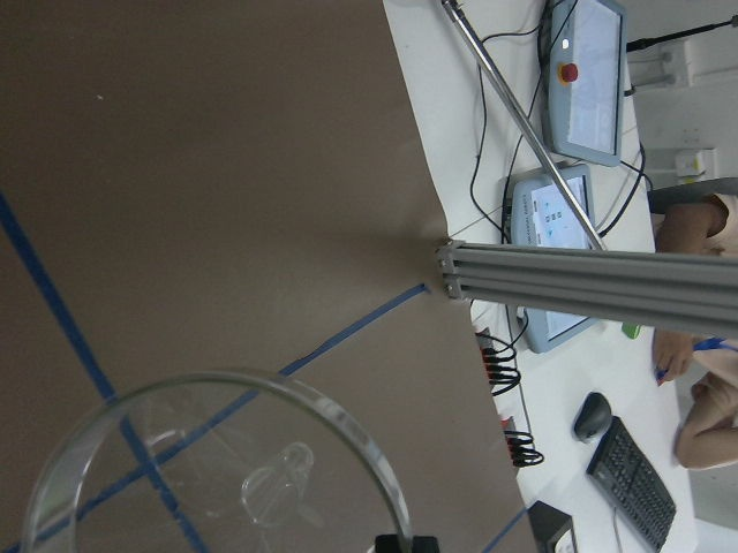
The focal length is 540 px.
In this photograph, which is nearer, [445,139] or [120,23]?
[120,23]

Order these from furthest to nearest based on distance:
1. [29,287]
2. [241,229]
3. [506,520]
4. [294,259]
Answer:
[506,520], [294,259], [241,229], [29,287]

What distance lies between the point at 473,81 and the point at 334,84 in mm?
346

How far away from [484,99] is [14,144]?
63.8 cm

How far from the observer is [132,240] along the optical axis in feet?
1.377

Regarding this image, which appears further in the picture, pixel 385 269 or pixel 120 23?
pixel 385 269

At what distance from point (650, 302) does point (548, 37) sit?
59.8cm

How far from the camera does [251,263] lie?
0.484 meters

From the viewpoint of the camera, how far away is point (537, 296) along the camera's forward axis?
0.522m

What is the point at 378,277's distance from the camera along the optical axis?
22.69 inches

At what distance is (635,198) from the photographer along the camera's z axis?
1.120 meters

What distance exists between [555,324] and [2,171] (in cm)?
79.7

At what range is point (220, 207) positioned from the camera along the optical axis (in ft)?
1.515

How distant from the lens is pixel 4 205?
1.203ft

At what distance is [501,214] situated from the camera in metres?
0.856

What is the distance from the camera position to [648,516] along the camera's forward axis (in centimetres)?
118.3

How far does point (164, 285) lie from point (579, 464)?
2.930 feet

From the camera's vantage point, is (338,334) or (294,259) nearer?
(294,259)

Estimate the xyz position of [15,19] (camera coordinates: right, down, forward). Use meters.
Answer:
(-0.240, -0.177, 0.360)

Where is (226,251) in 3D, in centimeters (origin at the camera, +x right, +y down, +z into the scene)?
(-12.5, -2.4, 46.9)

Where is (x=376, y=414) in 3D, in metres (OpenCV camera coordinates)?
(0.008, 0.150, 0.590)

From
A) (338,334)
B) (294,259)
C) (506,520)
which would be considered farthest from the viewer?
(506,520)

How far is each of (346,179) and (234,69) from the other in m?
0.146
